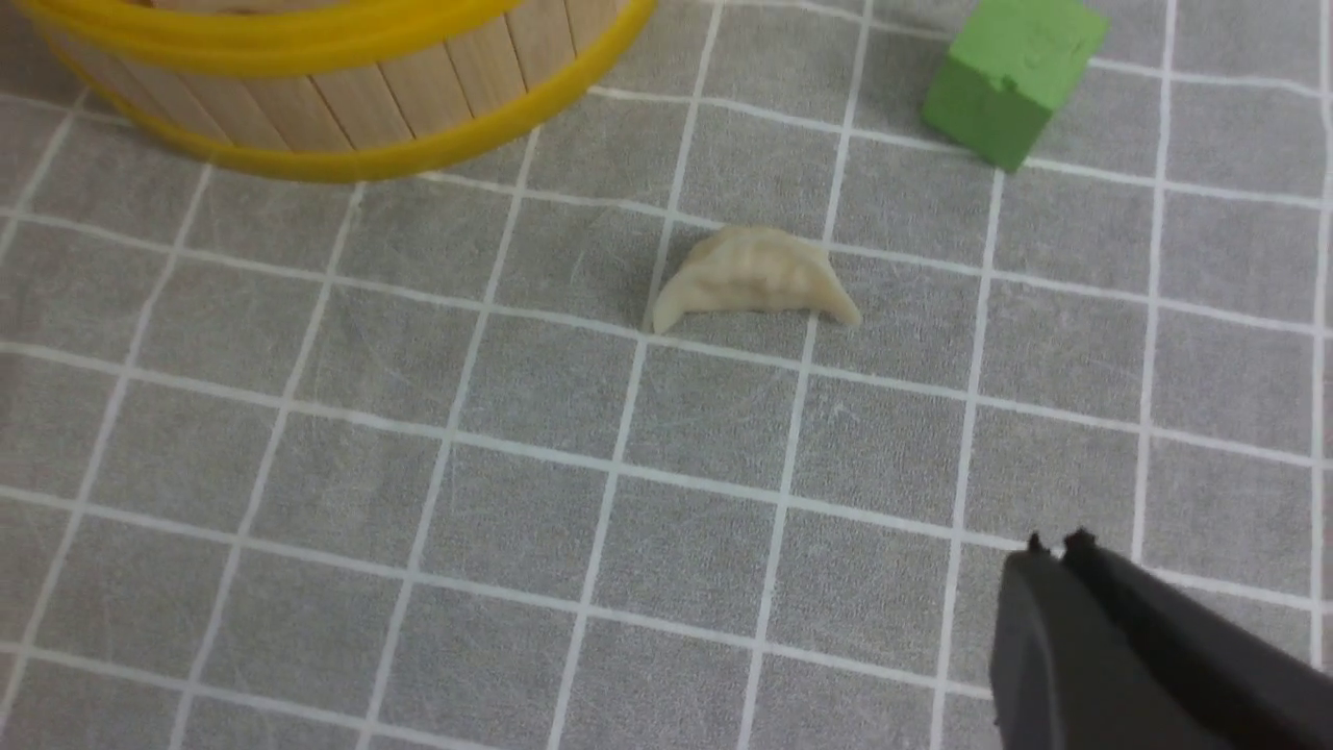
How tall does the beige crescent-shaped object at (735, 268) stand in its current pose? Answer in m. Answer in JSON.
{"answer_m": 0.025}
